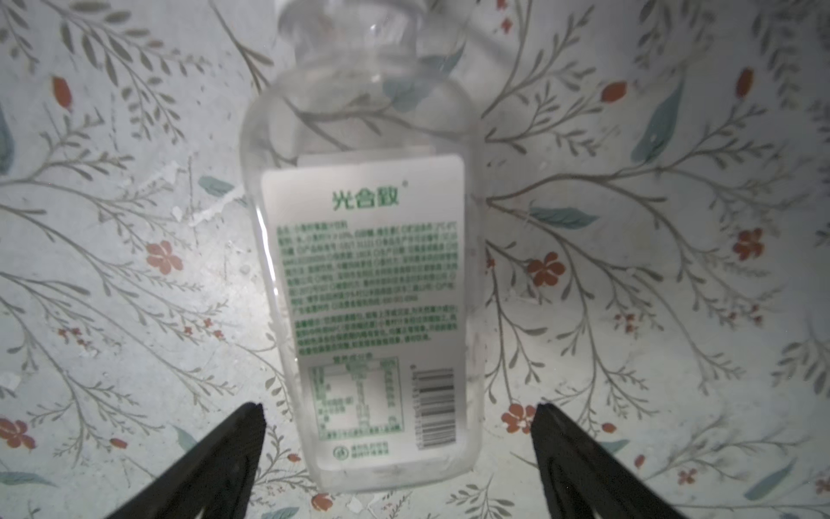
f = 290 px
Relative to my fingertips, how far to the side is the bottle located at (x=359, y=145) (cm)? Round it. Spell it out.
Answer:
left: two centimetres
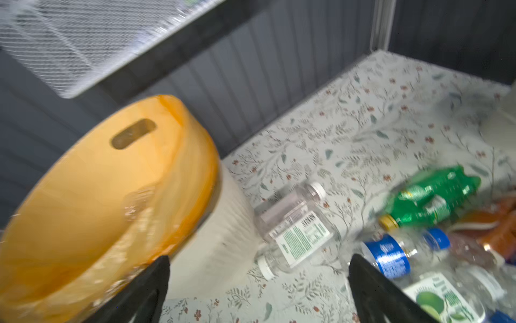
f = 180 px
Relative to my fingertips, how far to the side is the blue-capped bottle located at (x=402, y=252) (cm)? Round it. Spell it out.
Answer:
right: twenty-one centimetres
